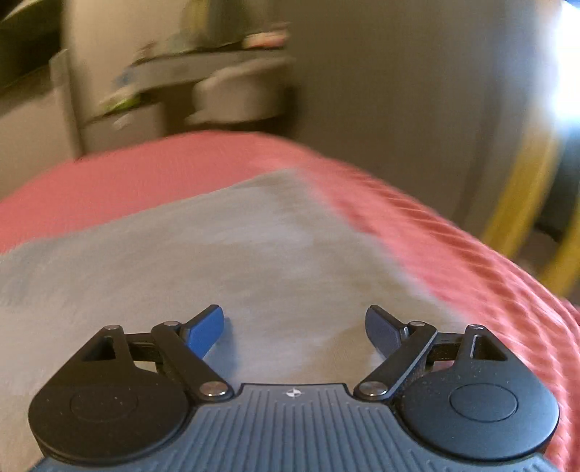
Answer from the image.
The camera sees the bedspread at (452, 254) at a depth of 26.0 cm.
The camera sees point (390, 56) at a depth of 75.3 cm.
From where the picture was taken, point (376, 165) is about 101.2 cm away.
The image puts point (282, 23) at a depth of 117.5 cm.
In the comparison between point (423, 166) and point (209, 48), the closer to the camera is point (423, 166).
The estimated distance from point (209, 48) to the bedspread at (452, 254) is 175.0 cm.
Checking point (434, 143) against point (116, 141), the one with less depth is point (434, 143).
In the real scene, point (116, 141) and point (423, 166) are separated by 139.9 cm, point to point.
